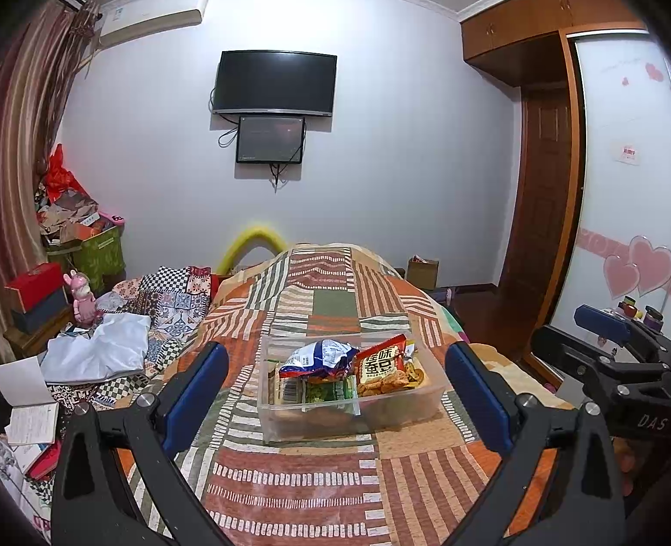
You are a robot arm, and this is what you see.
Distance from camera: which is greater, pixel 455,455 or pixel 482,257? pixel 482,257
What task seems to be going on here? Two grippers seem to be about to handle a plastic tub of packaged snacks.
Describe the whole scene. This is a bedroom with a patterned bedspread in orange, brown and green, and a clear plastic tub of snack packets sits on it between two dark grippers. A screen hangs on the pale wall at the back, with a smaller dark panel below it. Assorted belongings are piled on the left near a curtain, and a white panel with pink hearts stands on the right.
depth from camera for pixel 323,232 around 173.6 cm
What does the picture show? It shows a clear tub of snack packets on a patterned bedspread in a bedroom, with dark grippers reaching in from both sides.
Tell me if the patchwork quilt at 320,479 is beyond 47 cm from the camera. no
